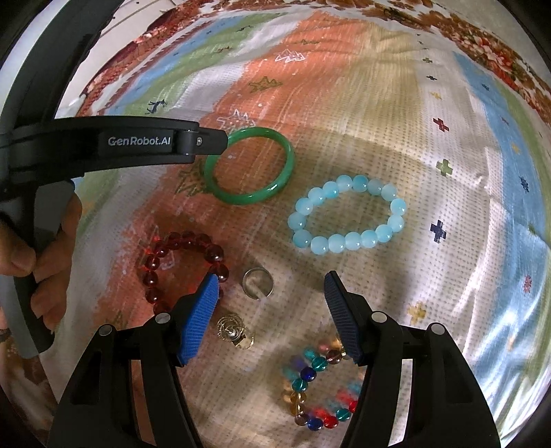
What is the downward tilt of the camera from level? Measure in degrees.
68
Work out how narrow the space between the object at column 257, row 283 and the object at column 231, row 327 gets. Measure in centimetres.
1.4
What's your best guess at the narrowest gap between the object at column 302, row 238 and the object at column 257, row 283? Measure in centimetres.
2.4
